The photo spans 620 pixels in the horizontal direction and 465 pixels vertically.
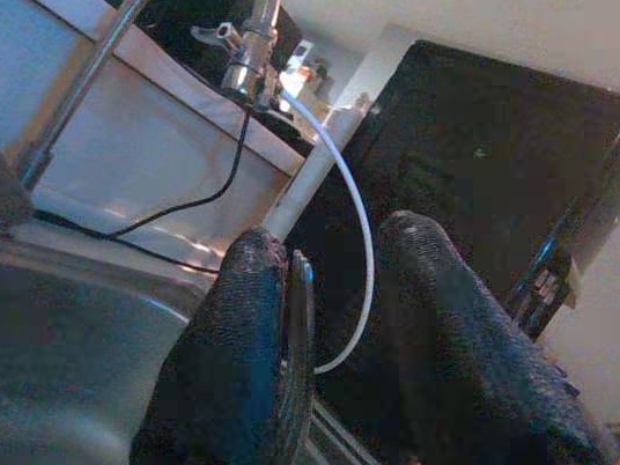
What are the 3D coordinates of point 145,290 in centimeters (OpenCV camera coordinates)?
(-17.6, 6.2, 49.4)

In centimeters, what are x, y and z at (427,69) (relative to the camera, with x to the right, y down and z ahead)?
(14.0, -19.5, 56.2)

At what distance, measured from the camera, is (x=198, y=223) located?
64.1 cm

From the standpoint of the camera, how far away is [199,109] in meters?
0.52

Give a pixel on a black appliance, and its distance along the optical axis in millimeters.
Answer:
(495, 146), 501 millimeters

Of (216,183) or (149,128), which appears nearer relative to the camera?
(149,128)

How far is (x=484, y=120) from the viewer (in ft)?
1.69

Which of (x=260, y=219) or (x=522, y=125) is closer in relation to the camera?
(x=522, y=125)

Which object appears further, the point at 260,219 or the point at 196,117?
the point at 260,219

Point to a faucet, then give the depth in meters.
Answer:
(131, 7), 0.385 meters

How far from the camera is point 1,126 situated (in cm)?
41.2

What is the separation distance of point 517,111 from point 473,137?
0.164ft

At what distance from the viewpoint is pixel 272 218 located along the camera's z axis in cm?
61.8

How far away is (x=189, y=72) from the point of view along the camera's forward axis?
477mm

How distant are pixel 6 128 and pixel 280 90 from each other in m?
0.27

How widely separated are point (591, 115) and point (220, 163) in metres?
0.42

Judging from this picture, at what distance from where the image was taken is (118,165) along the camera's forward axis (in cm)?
50.9

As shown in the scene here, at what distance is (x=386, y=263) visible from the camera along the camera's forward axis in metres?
0.09
